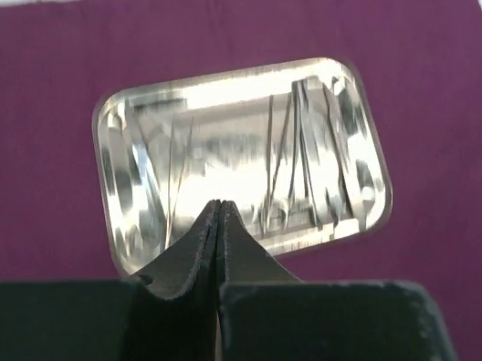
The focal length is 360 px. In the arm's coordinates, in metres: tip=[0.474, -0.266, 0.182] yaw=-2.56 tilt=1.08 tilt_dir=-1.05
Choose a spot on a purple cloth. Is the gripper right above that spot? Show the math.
Purple cloth: pixel (30, 68)
Going straight down, the gripper lands at: (211, 220)
Error right in the image ≈ -0.162 m
Error up in the image ≈ 0.130 m
Image right, in the arm's axes = (cos(yaw), sin(yaw)) = (cos(-2.56), sin(-2.56)) = (-0.836, -0.549)
Image up, in the arm's axes = (-sin(yaw), cos(yaw)) = (0.549, -0.836)
Move = error right * image right + error up * image up = -0.162 * (-0.836, -0.549) + 0.130 * (0.549, -0.836) = (0.207, -0.020) m
Goal = tip + move = (0.474, -0.266) + (0.207, -0.020) = (0.681, -0.286) m
Distance to move = sqrt(0.207^2 + (-0.020)^2) = 0.208 m
Lined up (within 0.02 m)? 0.208 >= 0.02, so no
